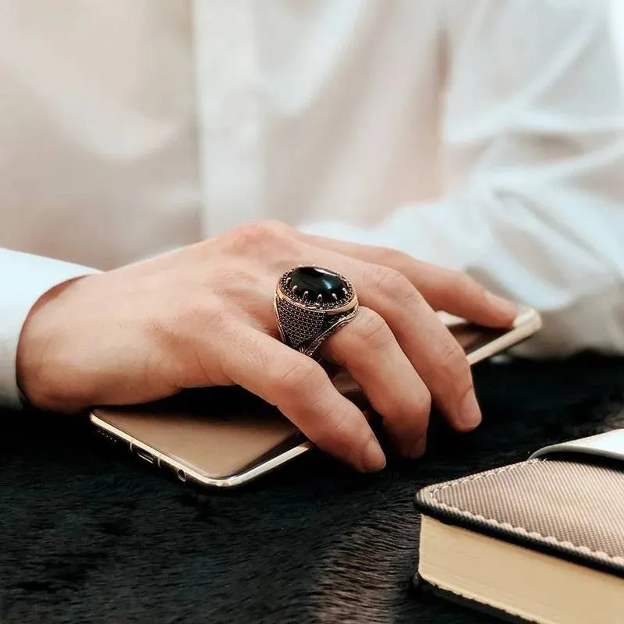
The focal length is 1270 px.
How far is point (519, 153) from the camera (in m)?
0.594
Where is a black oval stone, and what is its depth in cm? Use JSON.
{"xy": [317, 285], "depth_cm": 40.5}
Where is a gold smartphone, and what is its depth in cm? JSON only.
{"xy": [249, 421], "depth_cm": 40.1}
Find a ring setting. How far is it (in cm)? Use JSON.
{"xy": [312, 306], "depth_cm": 40.0}
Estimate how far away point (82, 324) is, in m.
0.431
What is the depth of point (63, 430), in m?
0.426
